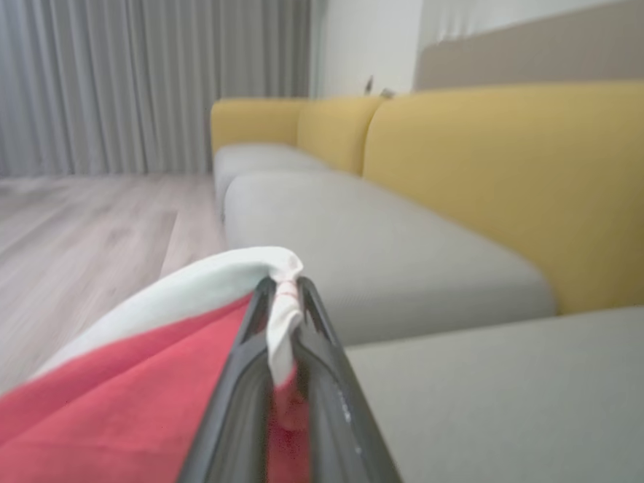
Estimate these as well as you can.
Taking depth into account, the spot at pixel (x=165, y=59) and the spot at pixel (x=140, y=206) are 1.59 meters apart.
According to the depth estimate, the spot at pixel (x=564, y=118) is 0.73 meters from the camera.
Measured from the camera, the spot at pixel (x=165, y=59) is 2.99 meters away.
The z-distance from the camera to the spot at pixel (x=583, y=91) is 0.74 meters.
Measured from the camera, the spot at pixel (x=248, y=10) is 3.09 meters away.
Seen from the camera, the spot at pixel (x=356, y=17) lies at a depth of 2.35 meters.
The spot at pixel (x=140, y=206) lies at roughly 2.18 meters from the camera.
